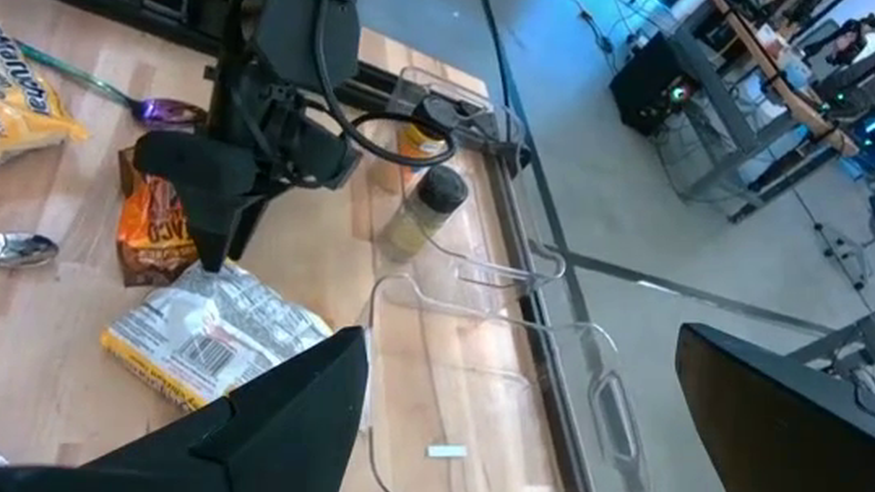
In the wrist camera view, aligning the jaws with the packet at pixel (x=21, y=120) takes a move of 13.3in left and 0.8in up.
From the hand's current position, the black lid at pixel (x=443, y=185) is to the left.
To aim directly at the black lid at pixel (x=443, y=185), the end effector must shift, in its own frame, down.
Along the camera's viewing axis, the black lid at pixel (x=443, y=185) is 19.4in out.
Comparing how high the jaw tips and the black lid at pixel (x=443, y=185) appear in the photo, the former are lower.
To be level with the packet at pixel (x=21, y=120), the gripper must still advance 11.2in.
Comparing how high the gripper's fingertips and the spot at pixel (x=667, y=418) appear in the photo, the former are higher.
